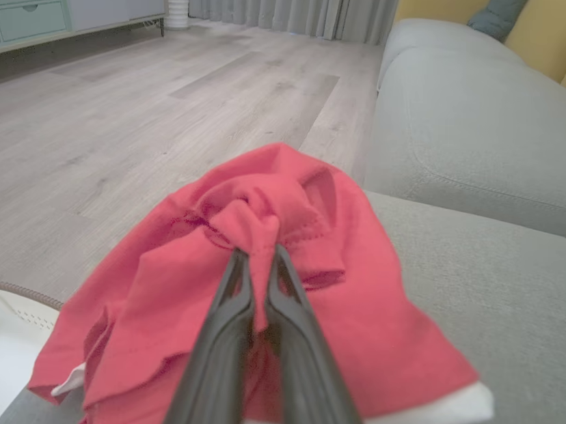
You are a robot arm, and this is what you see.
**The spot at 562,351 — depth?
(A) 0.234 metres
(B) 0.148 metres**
(A)

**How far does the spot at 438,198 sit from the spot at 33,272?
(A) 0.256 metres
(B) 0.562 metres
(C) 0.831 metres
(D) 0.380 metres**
(C)

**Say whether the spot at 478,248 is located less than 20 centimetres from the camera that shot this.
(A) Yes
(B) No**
(B)

